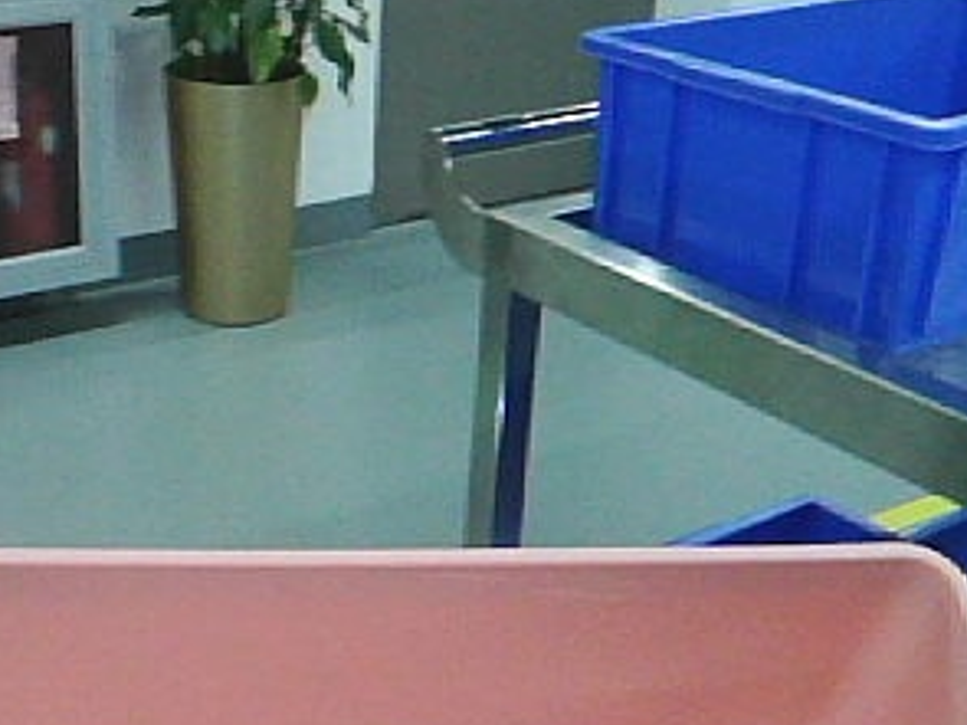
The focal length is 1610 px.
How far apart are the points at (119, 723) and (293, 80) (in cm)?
293.7
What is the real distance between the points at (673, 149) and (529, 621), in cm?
98.8
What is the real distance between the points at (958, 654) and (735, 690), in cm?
6.6
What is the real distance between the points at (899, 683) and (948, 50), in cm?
131.0
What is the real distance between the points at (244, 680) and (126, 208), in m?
2.96
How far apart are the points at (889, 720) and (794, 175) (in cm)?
88.2
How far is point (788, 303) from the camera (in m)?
1.23
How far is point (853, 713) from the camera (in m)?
0.44
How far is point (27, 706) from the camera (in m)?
0.46
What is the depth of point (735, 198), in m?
1.28
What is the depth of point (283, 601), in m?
0.41
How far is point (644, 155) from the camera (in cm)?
133.9
